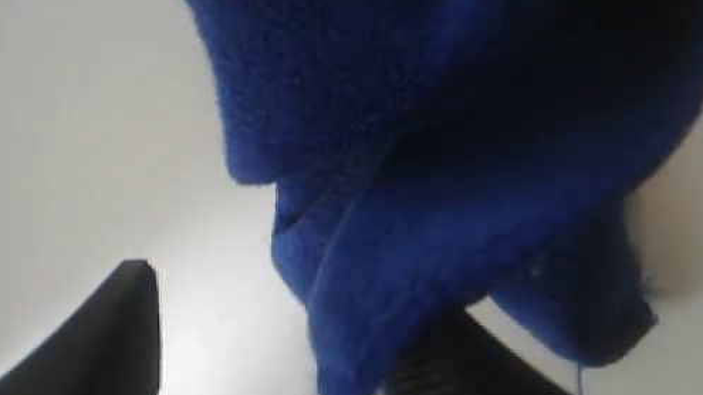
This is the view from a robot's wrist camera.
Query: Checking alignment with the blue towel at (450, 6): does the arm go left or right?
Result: Right
